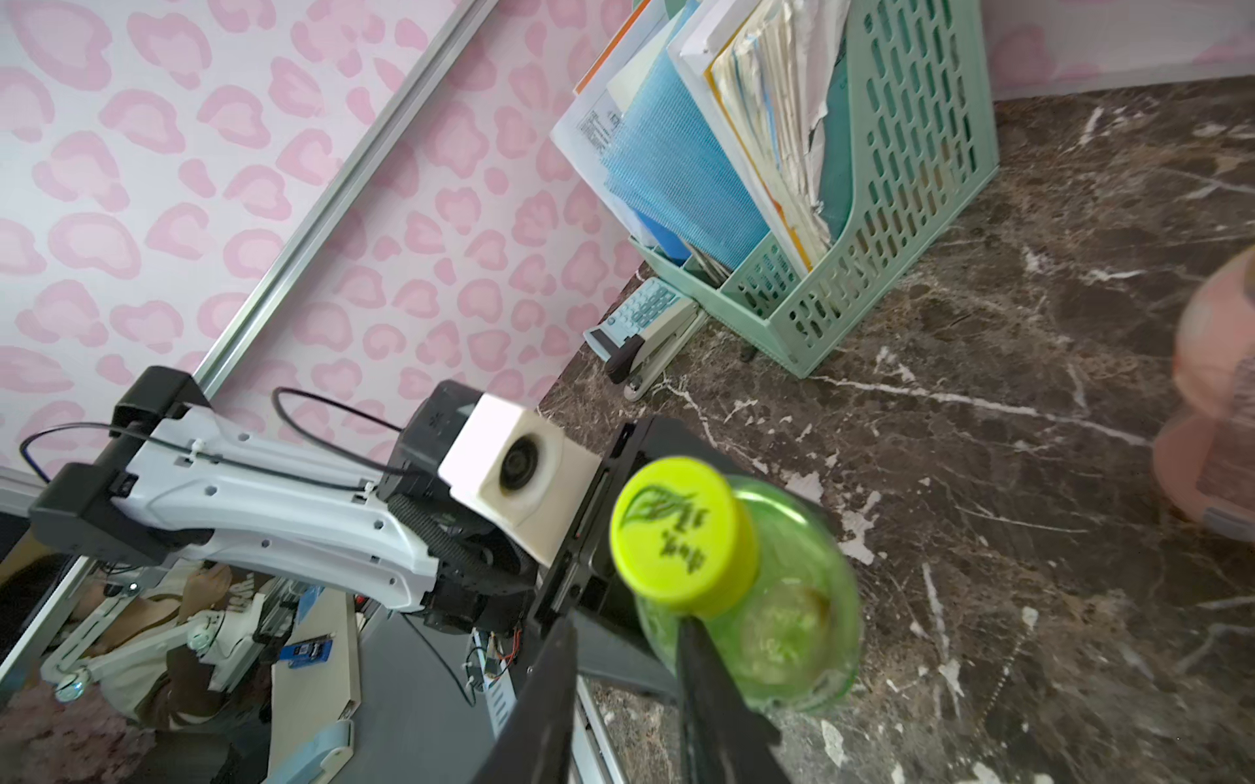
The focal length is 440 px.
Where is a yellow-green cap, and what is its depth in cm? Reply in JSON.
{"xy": [682, 532], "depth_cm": 9.3}
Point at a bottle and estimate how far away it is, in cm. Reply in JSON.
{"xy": [725, 553], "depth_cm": 8.8}
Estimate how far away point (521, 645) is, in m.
0.52
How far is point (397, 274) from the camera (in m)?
0.65
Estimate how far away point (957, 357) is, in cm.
36.5
